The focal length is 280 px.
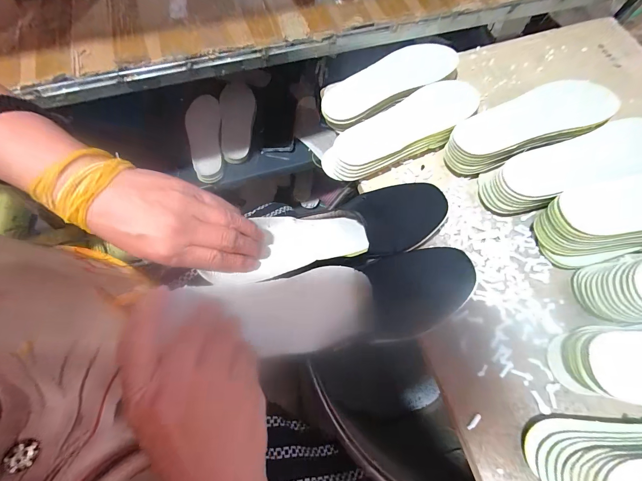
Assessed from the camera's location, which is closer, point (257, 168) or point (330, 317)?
point (330, 317)

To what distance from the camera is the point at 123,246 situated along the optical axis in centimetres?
21.5

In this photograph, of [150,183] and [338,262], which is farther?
[338,262]

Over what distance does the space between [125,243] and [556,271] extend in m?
0.485

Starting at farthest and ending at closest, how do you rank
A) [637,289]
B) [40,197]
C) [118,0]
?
[118,0]
[637,289]
[40,197]

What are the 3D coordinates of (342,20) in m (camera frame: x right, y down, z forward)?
(0.034, -0.342, 0.438)

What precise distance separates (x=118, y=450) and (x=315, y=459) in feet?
1.063

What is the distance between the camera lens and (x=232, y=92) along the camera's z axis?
0.741 metres

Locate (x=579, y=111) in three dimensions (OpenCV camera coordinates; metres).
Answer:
(0.374, -0.188, 0.408)

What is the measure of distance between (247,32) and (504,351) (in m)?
0.562

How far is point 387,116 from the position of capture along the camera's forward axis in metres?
0.440

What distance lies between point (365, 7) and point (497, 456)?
0.626m

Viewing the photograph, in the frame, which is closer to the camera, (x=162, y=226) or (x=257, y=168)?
(x=162, y=226)

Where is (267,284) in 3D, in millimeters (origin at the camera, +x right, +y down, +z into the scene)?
(-50, 41, 264)

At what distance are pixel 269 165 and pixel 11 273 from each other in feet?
1.880

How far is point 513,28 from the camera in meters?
0.506

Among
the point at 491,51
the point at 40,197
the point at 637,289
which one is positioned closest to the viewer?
the point at 40,197

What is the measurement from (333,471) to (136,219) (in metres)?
0.419

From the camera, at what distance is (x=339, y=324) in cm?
33.7

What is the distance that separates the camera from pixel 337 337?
339 mm

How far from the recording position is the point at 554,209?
34.2 cm

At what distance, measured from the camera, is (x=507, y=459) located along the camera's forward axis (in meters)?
0.306

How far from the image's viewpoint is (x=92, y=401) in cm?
16.3
